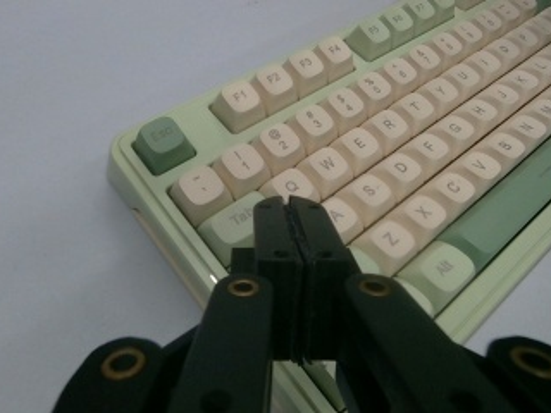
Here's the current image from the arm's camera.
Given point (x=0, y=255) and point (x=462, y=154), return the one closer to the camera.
In the comparison between point (x=0, y=255) and point (x=462, y=154), the closer to the camera is point (x=0, y=255).
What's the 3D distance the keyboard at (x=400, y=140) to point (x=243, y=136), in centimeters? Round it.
Taking depth into account, the keyboard at (x=400, y=140) and point (x=243, y=136) are 7 centimetres apart.
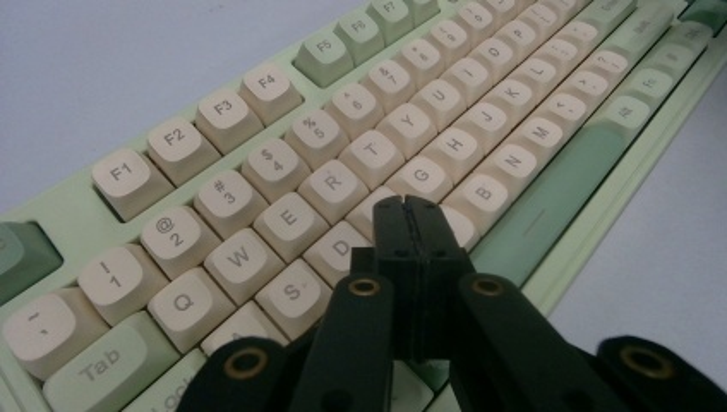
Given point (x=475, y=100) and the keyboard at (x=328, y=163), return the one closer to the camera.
In the comparison between point (x=475, y=100) and the keyboard at (x=328, y=163), the closer to the camera is the keyboard at (x=328, y=163).
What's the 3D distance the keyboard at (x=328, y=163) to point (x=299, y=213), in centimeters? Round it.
Taking depth into account, the keyboard at (x=328, y=163) and point (x=299, y=213) are 2 centimetres apart.
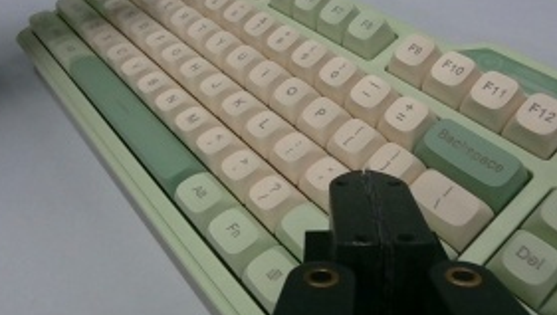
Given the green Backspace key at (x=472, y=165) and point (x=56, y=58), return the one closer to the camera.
In the comparison between the green Backspace key at (x=472, y=165) and point (x=56, y=58), the closer to the camera is the green Backspace key at (x=472, y=165).
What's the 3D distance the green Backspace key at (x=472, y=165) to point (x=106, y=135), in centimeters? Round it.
Taking depth into account, the green Backspace key at (x=472, y=165) and point (x=106, y=135) are 16 centimetres apart.
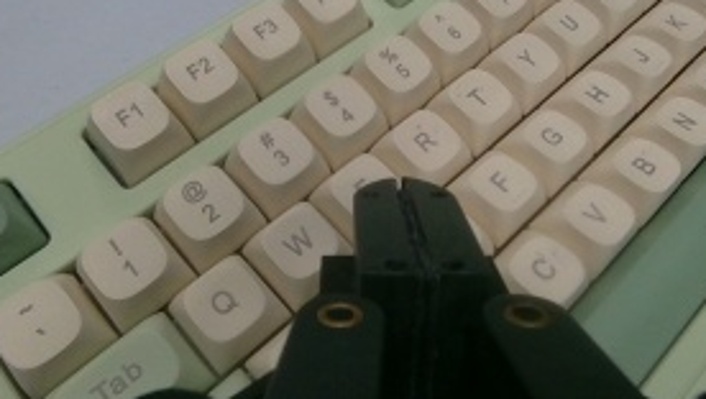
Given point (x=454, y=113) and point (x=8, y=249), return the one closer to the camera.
In the comparison between point (x=454, y=113) and point (x=8, y=249), the closer to the camera is point (x=8, y=249).
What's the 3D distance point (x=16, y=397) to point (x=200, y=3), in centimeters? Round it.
Taking depth into account, point (x=16, y=397) and point (x=200, y=3) are 14 centimetres apart.
